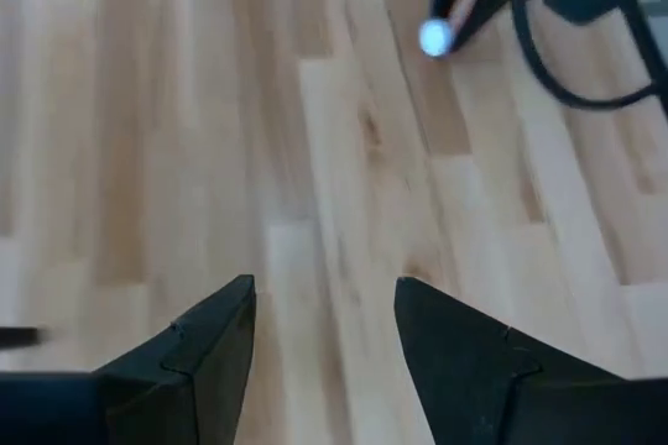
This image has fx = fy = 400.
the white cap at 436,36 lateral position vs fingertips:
10.0cm to the right.
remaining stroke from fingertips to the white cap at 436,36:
25.4cm.
